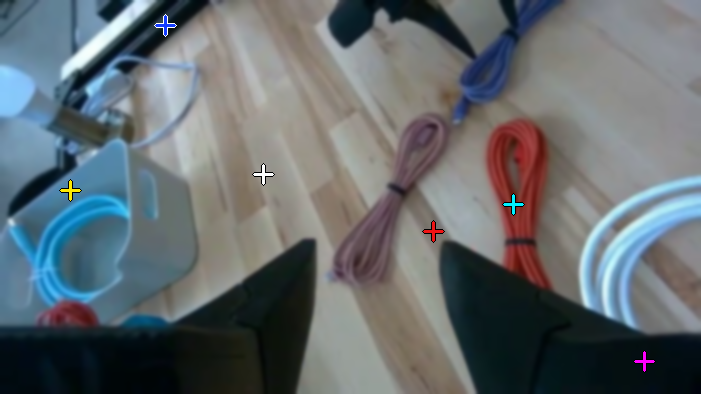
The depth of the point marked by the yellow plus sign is 15.0 inches.
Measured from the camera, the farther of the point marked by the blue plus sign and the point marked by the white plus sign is the point marked by the blue plus sign.
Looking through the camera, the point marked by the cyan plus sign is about 9.7 inches away.
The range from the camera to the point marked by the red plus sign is 10.8 inches.
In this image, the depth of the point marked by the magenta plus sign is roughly 1.6 inches.
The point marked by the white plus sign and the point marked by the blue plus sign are 13.9 inches apart.
